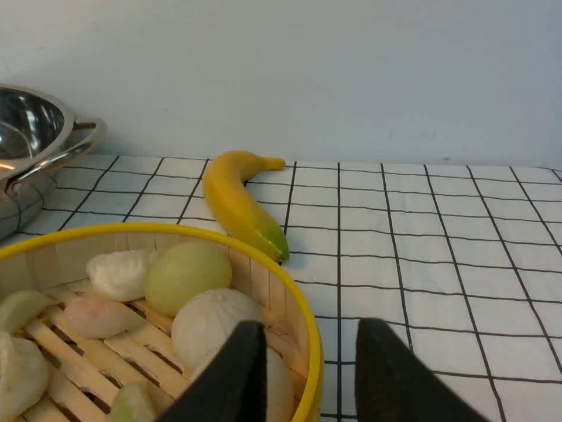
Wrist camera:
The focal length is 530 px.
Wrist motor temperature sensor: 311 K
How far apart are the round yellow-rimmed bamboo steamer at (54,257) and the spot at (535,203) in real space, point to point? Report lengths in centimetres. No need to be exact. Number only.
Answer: 44
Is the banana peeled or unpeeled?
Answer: Unpeeled
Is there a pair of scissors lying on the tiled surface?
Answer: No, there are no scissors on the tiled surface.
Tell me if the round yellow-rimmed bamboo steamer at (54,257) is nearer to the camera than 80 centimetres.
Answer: Yes
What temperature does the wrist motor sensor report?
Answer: 311 K
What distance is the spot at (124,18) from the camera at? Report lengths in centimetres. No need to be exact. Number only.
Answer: 52
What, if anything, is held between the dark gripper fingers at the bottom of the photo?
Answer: Nothing
